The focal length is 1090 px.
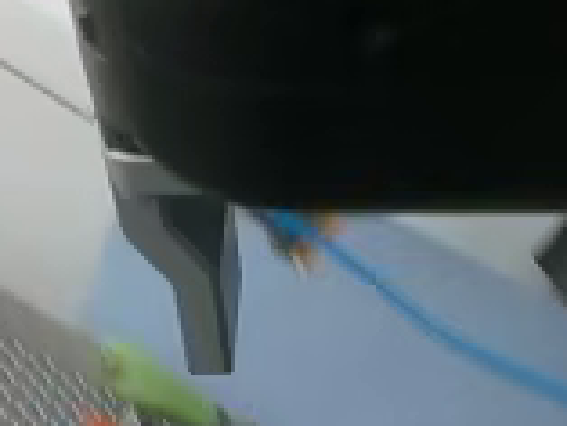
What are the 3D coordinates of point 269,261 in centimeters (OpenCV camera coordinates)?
(-1.3, 4.4, 99.3)

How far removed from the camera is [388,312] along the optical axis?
101.2cm

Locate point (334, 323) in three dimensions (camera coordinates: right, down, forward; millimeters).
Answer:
(44, 96, 953)

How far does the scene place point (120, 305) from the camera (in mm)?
824

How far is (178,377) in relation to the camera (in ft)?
2.315

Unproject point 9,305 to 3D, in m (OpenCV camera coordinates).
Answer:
(-0.164, 0.056, 0.665)

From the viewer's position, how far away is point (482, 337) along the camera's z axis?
109.6cm

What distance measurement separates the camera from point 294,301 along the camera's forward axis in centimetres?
95.4

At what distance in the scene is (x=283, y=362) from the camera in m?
0.866

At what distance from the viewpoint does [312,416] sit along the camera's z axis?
0.827 m

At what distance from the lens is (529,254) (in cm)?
140.7

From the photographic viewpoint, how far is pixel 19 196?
44.07 inches
